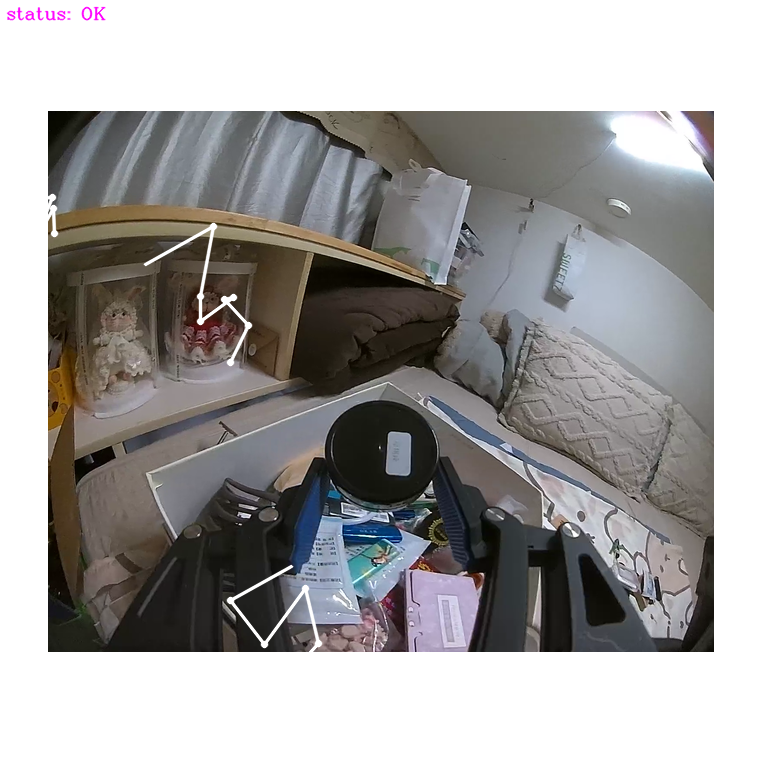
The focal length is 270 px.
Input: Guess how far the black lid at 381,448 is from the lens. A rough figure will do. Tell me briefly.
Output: About 106 mm from the camera.
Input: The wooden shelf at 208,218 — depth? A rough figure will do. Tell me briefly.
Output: 226 mm or so.
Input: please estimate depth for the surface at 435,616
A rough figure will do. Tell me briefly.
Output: 129 mm from the camera.
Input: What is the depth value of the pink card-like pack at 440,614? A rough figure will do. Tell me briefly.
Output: Somewhere near 131 mm.
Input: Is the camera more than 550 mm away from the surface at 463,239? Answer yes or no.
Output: yes
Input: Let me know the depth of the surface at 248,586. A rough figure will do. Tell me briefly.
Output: Maybe 43 mm.
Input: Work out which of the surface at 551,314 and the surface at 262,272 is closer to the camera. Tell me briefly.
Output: The surface at 262,272 is in front.
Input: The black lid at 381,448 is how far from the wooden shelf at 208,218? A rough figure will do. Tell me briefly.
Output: Best guess: 331 mm.
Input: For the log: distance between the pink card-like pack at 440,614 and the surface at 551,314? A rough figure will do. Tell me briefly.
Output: Just about 1292 mm.
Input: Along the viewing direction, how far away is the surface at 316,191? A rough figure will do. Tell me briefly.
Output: That's 646 mm.
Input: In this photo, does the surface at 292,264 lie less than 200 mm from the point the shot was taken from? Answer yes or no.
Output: no
